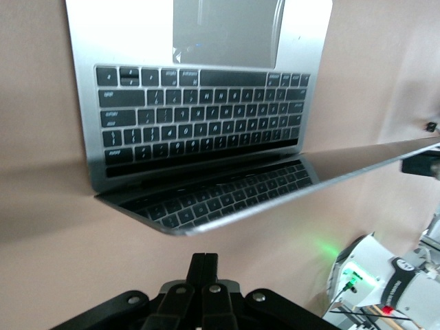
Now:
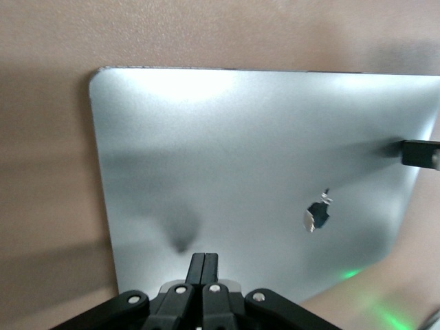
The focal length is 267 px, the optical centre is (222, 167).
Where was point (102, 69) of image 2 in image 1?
out of view
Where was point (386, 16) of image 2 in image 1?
out of view
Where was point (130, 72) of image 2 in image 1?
out of view
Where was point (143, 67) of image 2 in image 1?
out of view
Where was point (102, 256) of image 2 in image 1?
[69, 74]
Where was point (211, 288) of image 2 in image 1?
on the gripper
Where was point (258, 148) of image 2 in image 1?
[182, 17]
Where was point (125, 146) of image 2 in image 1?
out of view
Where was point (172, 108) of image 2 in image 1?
out of view
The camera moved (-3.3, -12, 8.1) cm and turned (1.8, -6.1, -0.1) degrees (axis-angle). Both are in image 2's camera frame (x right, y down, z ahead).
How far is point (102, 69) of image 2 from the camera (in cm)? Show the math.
In image 1: out of view, so can't triangulate
Depth by eye ≈ 11.7 cm
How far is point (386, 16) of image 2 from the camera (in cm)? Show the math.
In image 1: out of view, so can't triangulate
Depth by eye ≈ 19.2 cm
